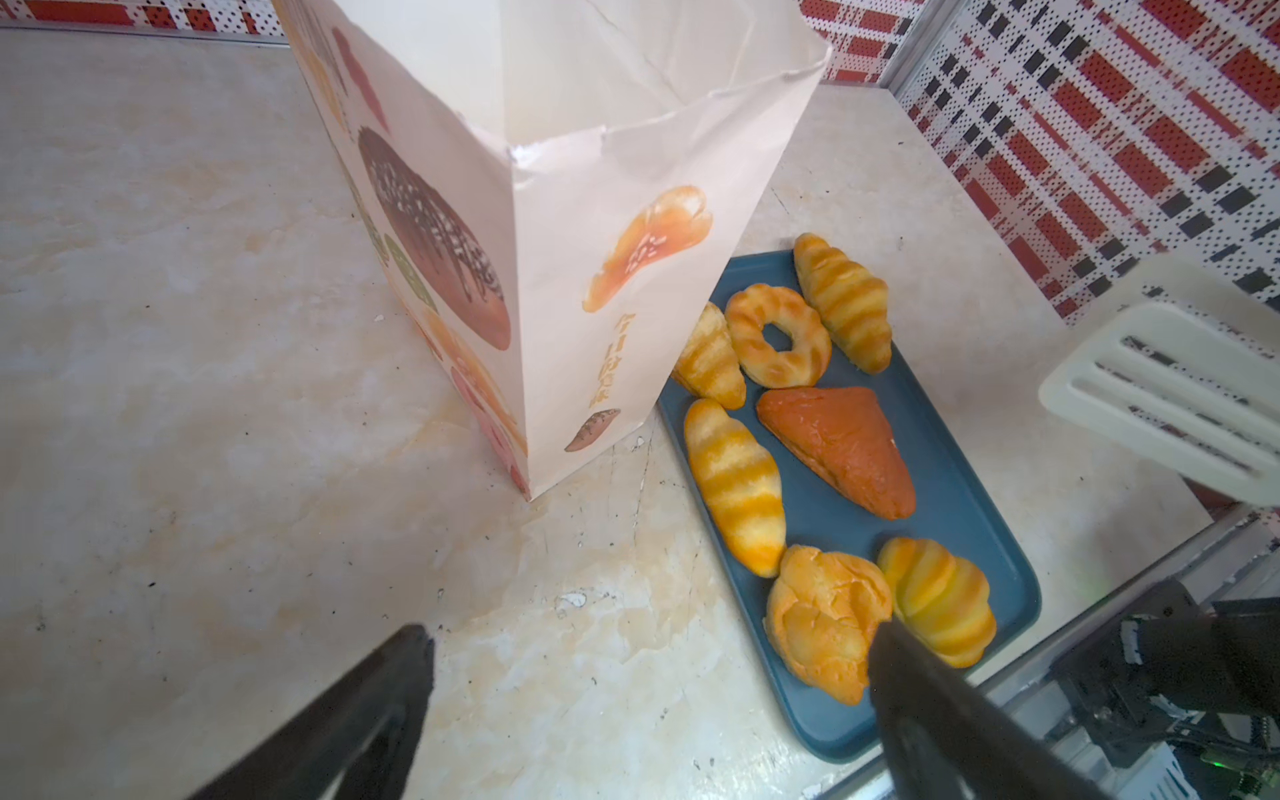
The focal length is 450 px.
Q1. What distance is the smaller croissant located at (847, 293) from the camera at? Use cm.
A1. 42.8 cm.

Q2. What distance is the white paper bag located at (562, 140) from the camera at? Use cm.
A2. 9.2 cm.

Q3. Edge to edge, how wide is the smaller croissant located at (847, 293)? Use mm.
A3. 63 mm.

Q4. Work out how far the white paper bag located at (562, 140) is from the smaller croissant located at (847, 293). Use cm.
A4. 39.6 cm.

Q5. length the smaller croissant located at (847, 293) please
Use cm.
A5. 14.6 cm.

